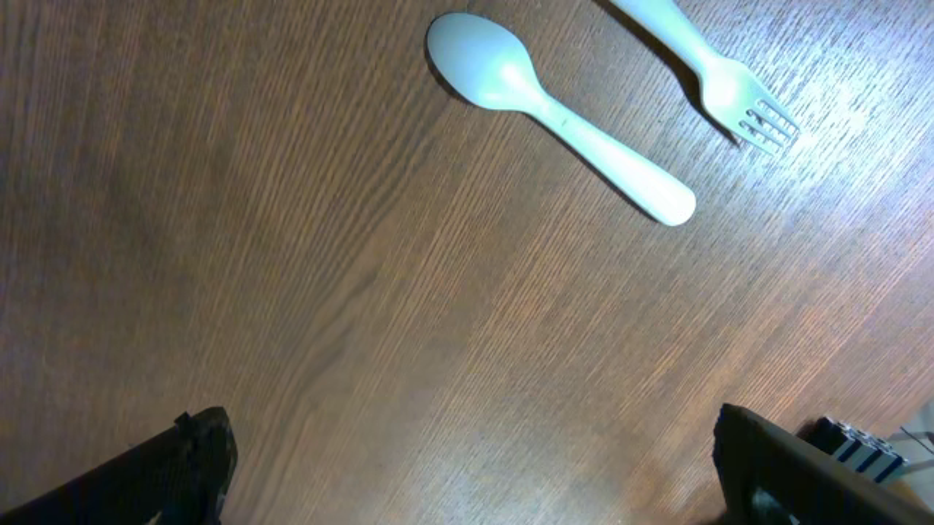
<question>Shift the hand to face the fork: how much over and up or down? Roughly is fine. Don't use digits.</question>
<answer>one hundred thirty-one millimetres right, forty-seven millimetres up</answer>
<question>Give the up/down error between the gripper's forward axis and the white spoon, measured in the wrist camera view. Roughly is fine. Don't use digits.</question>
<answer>sixty-six millimetres up</answer>
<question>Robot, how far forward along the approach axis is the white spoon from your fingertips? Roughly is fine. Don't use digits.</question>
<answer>one hundred fifty-six millimetres</answer>
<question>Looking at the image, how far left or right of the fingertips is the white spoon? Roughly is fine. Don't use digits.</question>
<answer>eight millimetres right</answer>
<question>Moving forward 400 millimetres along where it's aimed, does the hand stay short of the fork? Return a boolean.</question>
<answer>false</answer>
